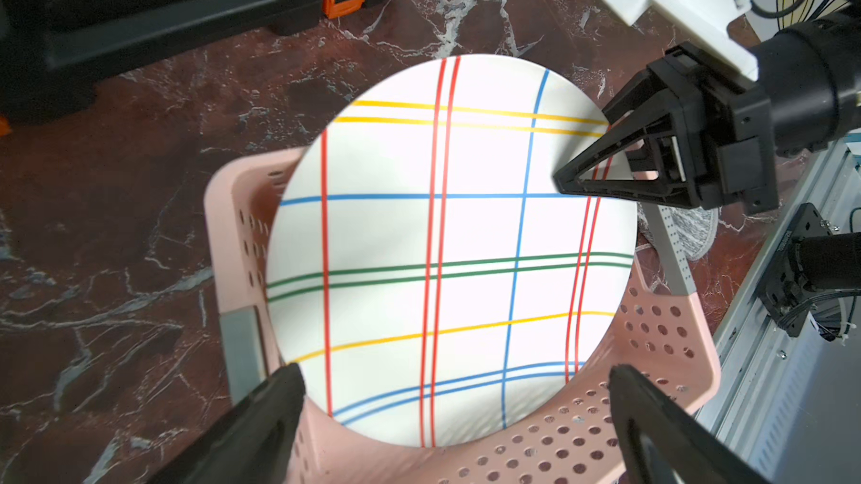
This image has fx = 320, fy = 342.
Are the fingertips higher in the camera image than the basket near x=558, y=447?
yes
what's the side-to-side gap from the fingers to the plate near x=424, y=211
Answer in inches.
left: 0.7 inches
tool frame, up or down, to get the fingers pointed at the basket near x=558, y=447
down
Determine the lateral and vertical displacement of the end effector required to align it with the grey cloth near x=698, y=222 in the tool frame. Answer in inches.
right: 10.2 inches; down: 3.5 inches
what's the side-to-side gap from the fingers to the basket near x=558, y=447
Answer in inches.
right: 2.7 inches
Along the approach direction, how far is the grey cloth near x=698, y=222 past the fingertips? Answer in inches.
9.0 inches
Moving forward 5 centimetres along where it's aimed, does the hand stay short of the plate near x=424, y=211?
yes
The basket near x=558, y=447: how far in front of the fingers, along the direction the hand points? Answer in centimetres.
5.6 centimetres
